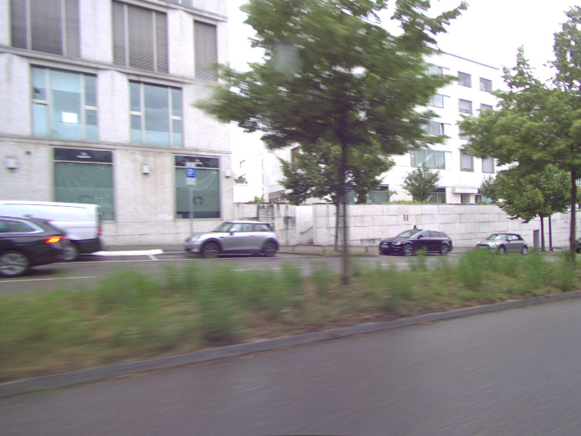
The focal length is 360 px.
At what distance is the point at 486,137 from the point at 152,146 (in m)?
16.3

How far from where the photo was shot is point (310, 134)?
7051mm

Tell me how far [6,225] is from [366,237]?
21667mm

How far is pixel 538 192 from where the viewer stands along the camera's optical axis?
25020 mm

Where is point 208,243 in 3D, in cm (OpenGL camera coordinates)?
(-311, -94, -1386)

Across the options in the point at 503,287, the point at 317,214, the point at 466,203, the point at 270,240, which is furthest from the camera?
the point at 466,203

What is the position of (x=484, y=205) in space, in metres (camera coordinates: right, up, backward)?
(18.58, 1.15, -33.25)

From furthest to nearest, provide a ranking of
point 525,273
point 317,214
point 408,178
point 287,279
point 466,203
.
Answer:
point 466,203 → point 408,178 → point 317,214 → point 525,273 → point 287,279

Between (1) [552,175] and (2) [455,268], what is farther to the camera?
(1) [552,175]

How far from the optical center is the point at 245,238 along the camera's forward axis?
14.5 metres

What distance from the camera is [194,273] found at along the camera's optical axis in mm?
5581

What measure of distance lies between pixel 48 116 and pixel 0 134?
2153 mm

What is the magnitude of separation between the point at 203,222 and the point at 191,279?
608 inches

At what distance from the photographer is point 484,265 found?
8342 mm

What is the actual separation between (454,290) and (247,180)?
74513 millimetres

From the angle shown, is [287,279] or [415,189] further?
[415,189]

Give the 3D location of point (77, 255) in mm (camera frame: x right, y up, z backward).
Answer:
(-7320, -1260, -12714)

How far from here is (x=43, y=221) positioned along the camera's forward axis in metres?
9.42

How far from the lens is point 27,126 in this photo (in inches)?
692

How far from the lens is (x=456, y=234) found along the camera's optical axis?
3133cm

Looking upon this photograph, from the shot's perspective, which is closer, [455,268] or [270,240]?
[455,268]

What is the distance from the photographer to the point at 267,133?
6.84 m

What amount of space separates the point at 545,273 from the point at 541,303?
2198 millimetres
